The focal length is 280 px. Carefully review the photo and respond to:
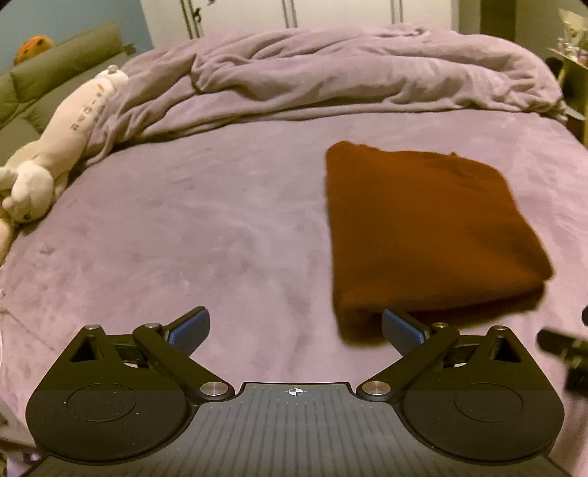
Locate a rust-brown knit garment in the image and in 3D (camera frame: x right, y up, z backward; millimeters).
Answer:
(422, 228), at (114, 14, -228)

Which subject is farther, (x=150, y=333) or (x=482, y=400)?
(x=150, y=333)

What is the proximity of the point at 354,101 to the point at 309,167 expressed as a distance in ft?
0.827

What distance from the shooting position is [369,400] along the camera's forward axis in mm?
58

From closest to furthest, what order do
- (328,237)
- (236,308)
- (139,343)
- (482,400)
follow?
(482,400)
(139,343)
(236,308)
(328,237)

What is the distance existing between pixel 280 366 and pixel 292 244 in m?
0.141

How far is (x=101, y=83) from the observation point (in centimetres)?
59.0

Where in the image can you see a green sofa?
(44, 80)

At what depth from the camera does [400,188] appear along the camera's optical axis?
271mm

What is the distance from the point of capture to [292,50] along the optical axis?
2.339ft

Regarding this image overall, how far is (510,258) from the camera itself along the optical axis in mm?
195

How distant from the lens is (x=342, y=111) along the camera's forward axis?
0.535m

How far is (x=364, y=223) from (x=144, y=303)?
0.259 meters

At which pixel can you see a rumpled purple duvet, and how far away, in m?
(349,76), 0.510 m

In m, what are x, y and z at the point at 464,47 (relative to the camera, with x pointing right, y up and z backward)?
(0.471, 0.544, -0.505)

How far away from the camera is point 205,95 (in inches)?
23.93

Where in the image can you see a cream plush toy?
(62, 146)

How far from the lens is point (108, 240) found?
1.237 feet

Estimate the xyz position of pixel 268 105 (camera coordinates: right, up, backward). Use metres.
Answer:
(-0.057, 0.309, -0.559)

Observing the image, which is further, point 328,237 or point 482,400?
point 328,237

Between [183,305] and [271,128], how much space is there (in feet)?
1.318
